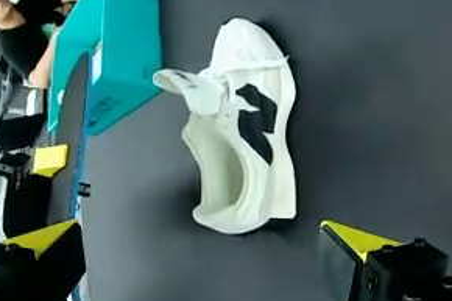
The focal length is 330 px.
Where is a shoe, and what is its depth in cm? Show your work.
Location: (242, 99)
Endpoints: (185, 141), (291, 110)
Apparent size = √((291 - 185)² + (141 - 110)²) = 110 px
Physical size ≈ 14.0 cm
Distance from the camera = focal length × physical size / apparent size = 330 × 14.0 / 110 = 42.0 cm
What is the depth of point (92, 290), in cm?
82.7
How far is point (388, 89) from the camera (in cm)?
31.6
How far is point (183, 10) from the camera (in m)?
0.644
